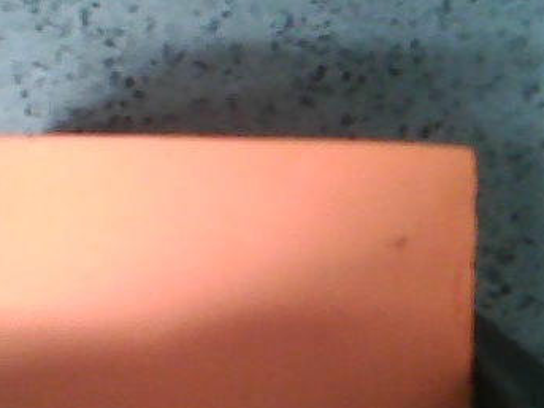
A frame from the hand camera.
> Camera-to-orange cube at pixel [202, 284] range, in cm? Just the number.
8.7
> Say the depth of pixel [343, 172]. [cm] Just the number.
8.9
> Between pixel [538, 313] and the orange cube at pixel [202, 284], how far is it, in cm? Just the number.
9.0
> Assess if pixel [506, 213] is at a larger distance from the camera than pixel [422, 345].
yep
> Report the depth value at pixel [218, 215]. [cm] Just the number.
8.7
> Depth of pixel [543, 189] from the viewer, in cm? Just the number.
15.5
